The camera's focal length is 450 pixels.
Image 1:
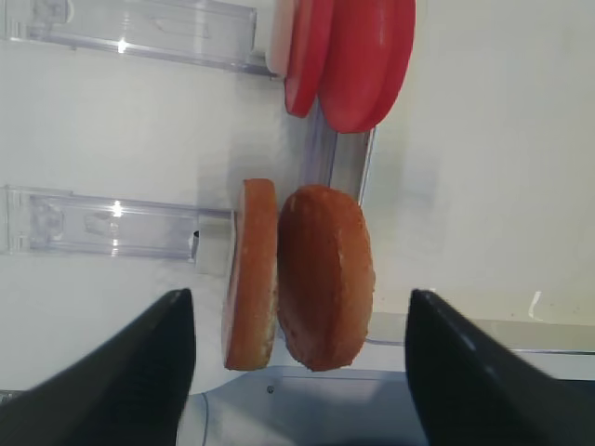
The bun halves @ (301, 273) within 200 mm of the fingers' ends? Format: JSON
{"value": true}
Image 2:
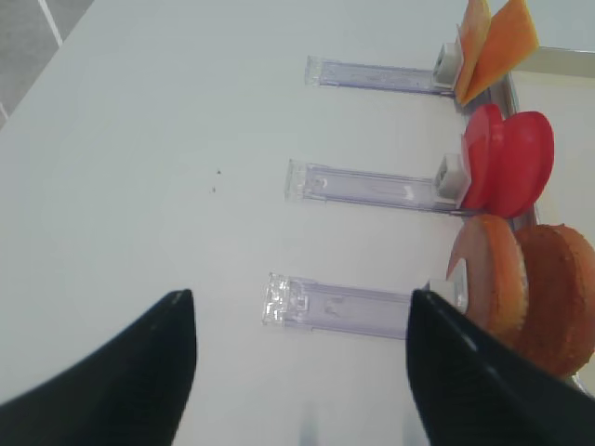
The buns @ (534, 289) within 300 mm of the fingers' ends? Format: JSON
{"value": true}
